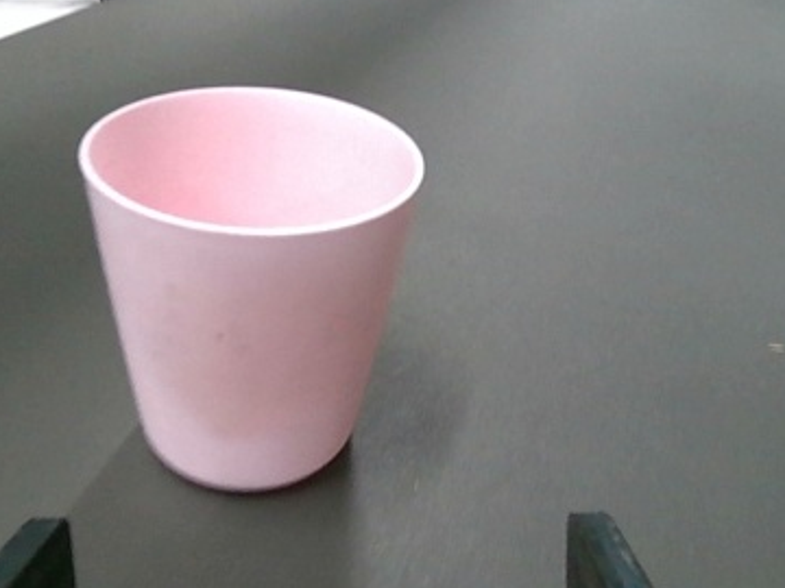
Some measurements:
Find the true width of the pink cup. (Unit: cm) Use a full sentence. The real width of the pink cup is roughly 6.5 centimeters.
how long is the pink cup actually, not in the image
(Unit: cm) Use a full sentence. Physically, the pink cup is about 10.0 centimeters in length.
